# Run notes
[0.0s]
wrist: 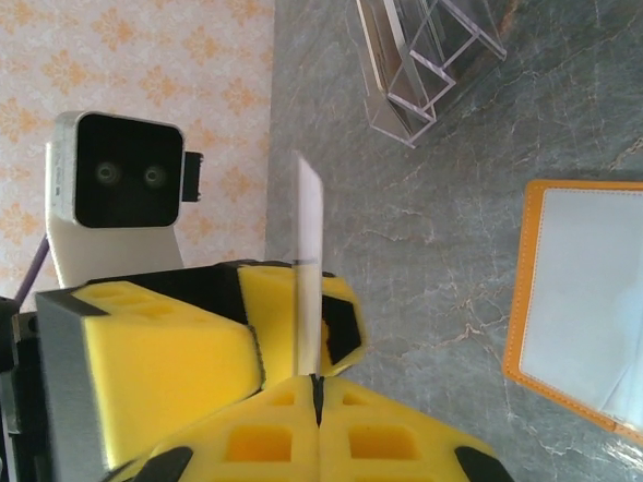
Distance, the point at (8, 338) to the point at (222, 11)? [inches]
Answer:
24.7
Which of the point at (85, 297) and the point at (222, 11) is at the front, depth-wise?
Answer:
point at (85, 297)
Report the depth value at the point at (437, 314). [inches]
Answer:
11.5
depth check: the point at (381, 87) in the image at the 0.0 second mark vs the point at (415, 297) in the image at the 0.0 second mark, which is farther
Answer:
point at (415, 297) in the image at the 0.0 second mark
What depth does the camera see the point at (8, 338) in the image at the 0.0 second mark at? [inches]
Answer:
7.2
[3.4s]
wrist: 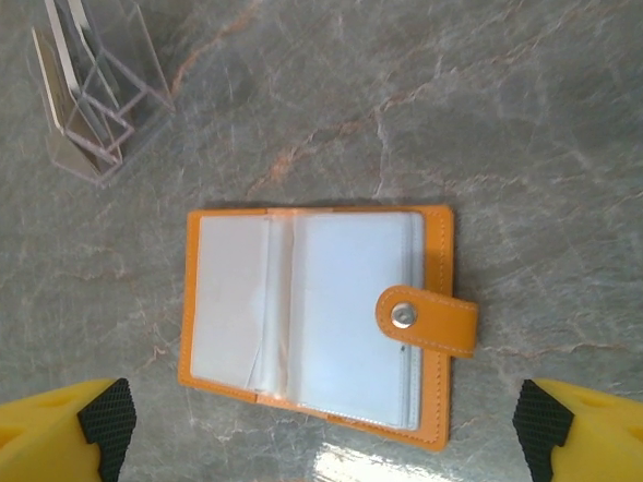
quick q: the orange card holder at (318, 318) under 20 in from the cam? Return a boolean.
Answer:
true
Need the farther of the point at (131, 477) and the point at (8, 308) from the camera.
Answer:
point at (8, 308)
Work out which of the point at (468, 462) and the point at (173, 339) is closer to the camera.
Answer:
point at (468, 462)
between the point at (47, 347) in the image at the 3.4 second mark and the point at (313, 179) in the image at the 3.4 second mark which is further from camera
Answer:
point at (47, 347) in the image at the 3.4 second mark
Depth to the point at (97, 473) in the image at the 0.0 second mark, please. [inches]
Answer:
3.8
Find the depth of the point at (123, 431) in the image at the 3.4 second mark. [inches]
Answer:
3.6
